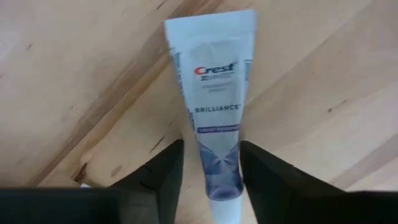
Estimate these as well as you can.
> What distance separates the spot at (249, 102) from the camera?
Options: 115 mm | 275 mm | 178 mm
115 mm
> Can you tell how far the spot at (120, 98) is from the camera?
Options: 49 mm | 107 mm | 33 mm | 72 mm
107 mm
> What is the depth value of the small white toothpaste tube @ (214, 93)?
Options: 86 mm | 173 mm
86 mm
